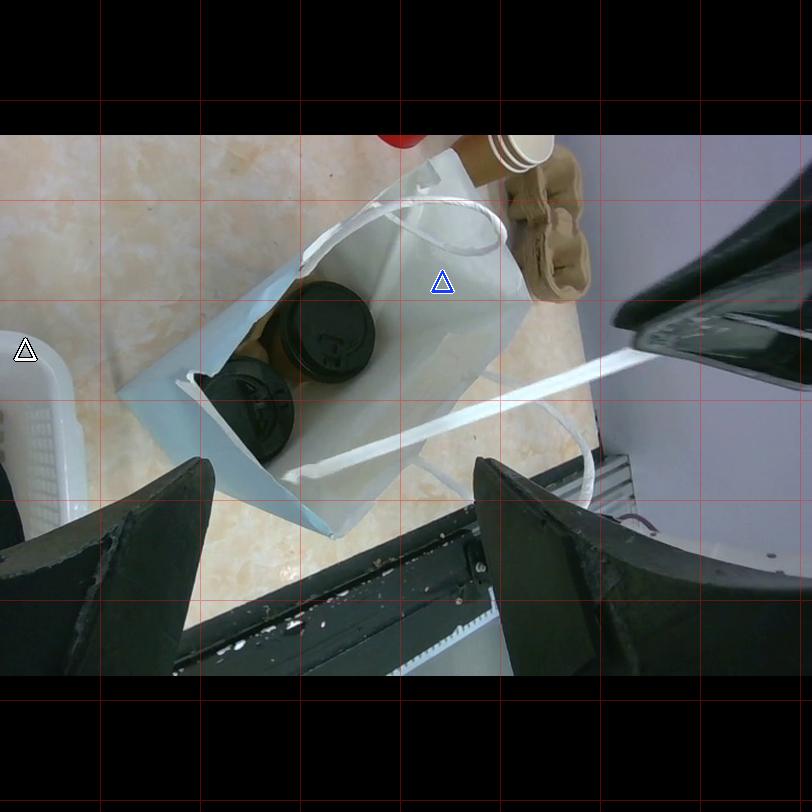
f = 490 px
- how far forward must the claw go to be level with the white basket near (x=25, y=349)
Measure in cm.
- 14.9cm
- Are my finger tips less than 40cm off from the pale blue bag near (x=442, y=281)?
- yes
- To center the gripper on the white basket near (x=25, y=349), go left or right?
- left
